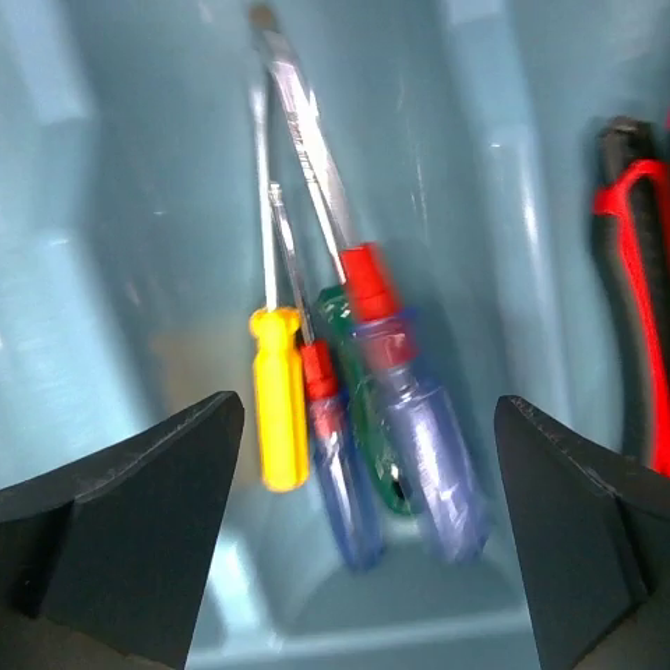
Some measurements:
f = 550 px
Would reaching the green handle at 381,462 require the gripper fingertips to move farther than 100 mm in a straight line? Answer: nope
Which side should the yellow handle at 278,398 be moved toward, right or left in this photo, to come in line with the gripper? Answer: right
